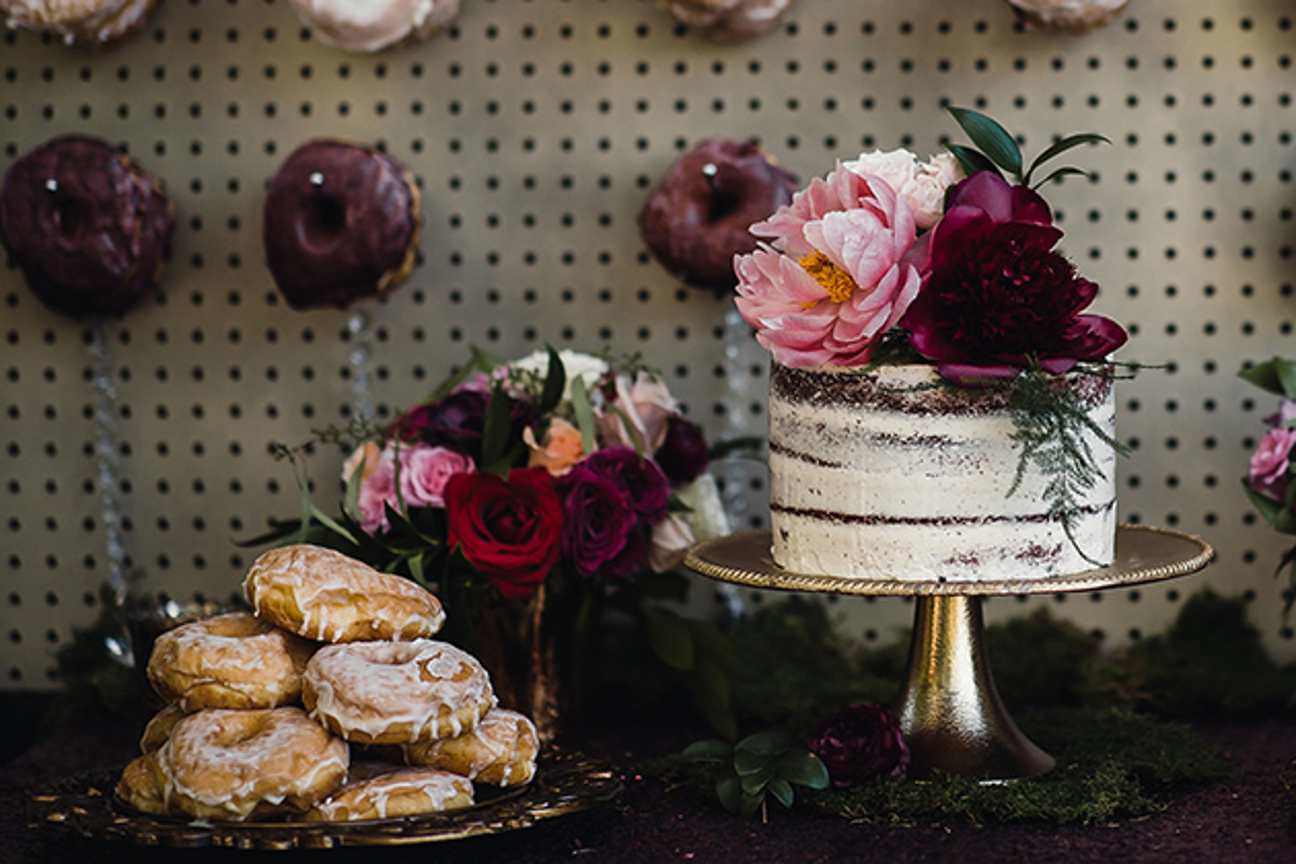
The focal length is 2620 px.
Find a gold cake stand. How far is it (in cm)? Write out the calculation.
Pixel: (953, 638)
Opposite edges: (686, 564), (1212, 560)
Size in pixels = √((1212 - 686)² + (564 - 560)²) = 526 px
True size ≈ 23.8 cm
Depth = focal length · true size / size in pixels = 2620 · 23.8 / 526 = 118.5 cm
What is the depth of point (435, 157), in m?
1.461
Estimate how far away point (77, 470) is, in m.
1.464
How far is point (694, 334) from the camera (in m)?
1.449
